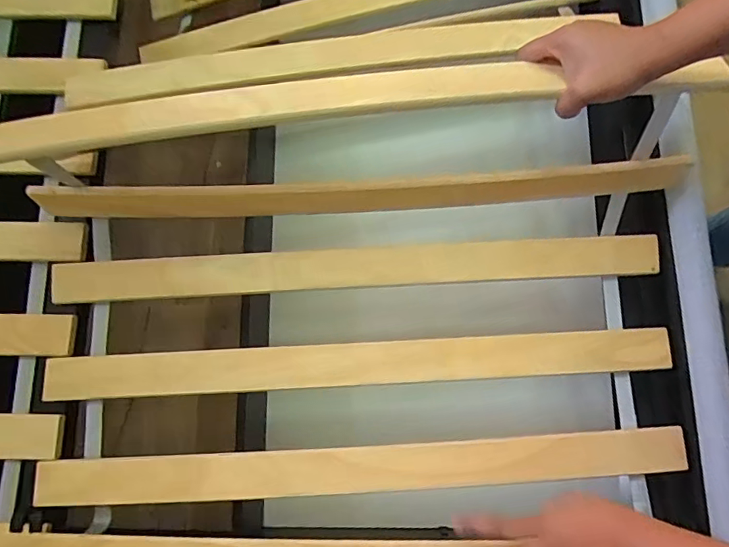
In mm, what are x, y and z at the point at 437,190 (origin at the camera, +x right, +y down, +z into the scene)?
(83, -94, 548)

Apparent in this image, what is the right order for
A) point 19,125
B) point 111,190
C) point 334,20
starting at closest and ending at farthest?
point 19,125
point 111,190
point 334,20

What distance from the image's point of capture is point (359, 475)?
54.3 cm

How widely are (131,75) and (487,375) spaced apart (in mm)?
577

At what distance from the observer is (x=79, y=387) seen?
21.96 inches

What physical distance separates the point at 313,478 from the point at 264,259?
0.26m

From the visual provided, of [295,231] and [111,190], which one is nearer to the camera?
[111,190]

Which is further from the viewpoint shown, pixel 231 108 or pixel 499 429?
pixel 499 429

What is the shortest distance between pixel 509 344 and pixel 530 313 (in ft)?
0.95

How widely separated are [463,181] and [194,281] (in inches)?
13.21

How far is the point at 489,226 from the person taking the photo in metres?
0.83

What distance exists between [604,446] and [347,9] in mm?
711

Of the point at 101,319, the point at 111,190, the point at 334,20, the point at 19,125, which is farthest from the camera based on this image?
the point at 334,20

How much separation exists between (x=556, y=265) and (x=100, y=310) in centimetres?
56.6

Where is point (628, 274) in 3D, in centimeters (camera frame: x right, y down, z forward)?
(33.3, 0.1, 61.2)

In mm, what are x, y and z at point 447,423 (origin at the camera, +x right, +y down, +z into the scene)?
(138, 248, 805)

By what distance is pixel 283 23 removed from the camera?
735 mm

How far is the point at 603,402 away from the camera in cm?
76.9

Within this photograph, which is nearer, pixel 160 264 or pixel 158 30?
pixel 160 264

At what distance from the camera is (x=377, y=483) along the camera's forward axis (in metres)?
0.54

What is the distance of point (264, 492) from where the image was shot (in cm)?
54.0

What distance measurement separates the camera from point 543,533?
1.533 ft

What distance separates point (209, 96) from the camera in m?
0.46
